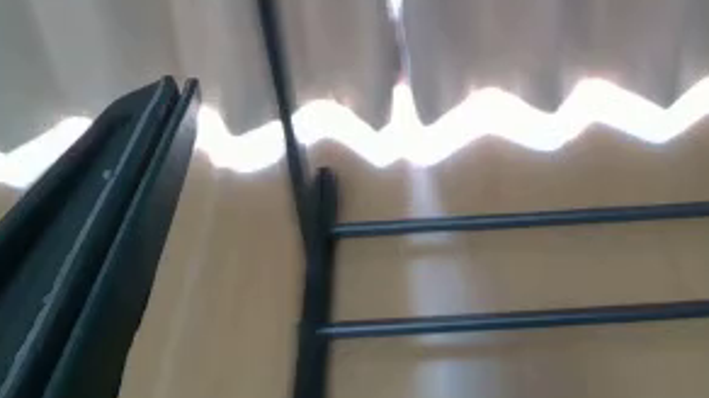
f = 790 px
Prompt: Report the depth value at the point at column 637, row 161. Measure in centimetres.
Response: 107.5 centimetres from the camera.

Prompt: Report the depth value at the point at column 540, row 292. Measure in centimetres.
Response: 93.8 centimetres from the camera.

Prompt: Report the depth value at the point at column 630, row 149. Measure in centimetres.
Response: 109.7 centimetres from the camera.

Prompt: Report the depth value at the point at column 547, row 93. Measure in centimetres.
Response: 109.8 centimetres from the camera.

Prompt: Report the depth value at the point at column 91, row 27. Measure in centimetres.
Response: 109.2 centimetres from the camera.

